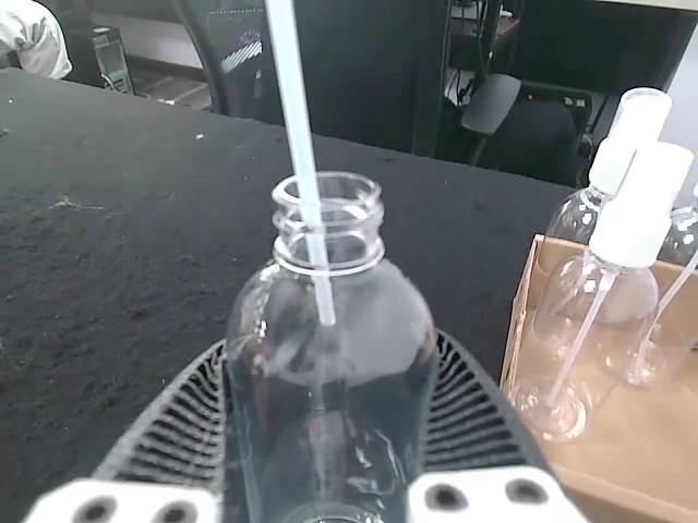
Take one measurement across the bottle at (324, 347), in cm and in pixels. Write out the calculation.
Physical size ≈ 4.6 cm
Endpoints: (226, 347), (435, 347)
Apparent size = 435 - 226 = 209 px
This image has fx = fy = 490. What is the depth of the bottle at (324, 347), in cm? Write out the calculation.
Depth = focal length * physical size / apparent size = 490 * 4.6 / 209 = 10.8 cm
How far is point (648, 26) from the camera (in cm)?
135.5
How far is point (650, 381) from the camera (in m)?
0.299
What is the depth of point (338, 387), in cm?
10.1
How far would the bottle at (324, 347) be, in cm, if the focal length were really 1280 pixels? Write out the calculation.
Depth = focal length * physical size / apparent size = 1280 * 4.6 / 209 = 28.2 cm
